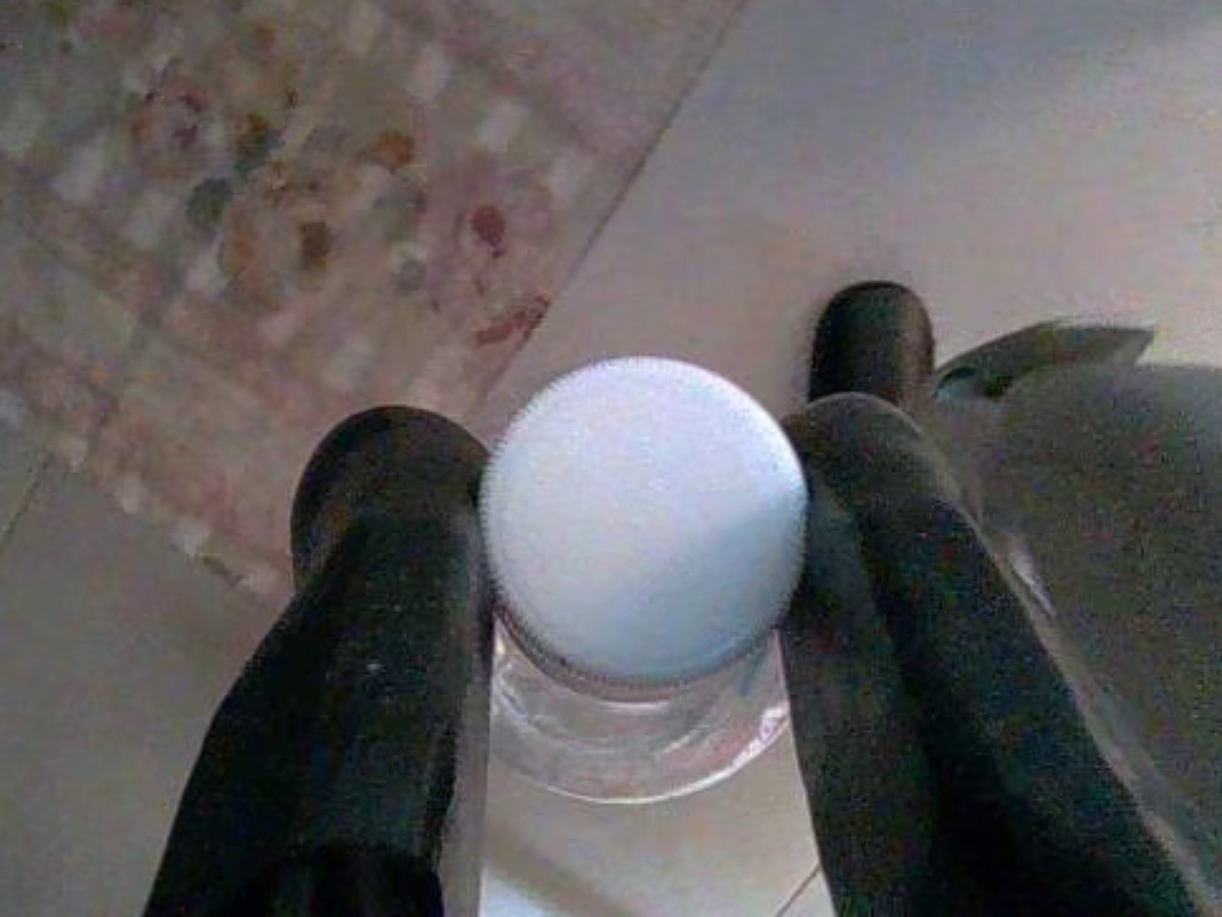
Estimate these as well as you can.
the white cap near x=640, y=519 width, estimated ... 26mm
